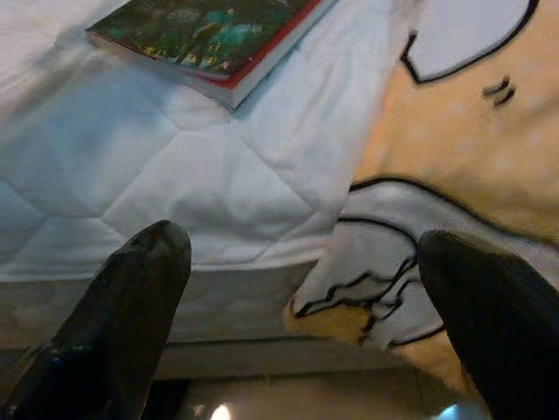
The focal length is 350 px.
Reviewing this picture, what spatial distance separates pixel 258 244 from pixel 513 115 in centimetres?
20.1

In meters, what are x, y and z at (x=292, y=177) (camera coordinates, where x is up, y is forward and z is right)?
(0.023, 0.257, 0.008)

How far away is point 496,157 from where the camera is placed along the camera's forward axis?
0.233 meters

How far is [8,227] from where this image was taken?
273 millimetres

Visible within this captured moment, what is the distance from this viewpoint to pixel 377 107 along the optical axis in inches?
10.23

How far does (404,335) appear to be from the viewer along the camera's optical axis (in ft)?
1.068

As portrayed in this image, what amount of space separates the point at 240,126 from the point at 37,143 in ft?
0.494

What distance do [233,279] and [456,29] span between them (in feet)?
0.867

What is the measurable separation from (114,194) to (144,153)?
38 mm

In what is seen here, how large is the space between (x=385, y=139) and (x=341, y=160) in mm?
34

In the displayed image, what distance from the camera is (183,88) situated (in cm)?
27.1

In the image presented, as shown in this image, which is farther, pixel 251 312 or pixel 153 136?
pixel 251 312

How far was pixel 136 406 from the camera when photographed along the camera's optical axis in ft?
0.222

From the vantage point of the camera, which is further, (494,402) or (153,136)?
(153,136)

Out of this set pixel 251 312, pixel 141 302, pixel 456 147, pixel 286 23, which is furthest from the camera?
pixel 251 312

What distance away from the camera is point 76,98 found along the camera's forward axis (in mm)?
267

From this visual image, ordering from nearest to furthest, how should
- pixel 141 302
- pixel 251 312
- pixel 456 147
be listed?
pixel 141 302, pixel 456 147, pixel 251 312

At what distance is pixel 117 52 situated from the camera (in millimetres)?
277

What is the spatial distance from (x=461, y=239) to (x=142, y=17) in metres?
0.306

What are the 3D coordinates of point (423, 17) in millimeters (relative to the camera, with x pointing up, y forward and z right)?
(148, 272, 111)

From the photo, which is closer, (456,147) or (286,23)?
(456,147)

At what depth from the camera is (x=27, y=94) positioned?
269 millimetres

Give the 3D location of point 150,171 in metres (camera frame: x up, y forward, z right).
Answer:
(0.028, 0.260, -0.096)
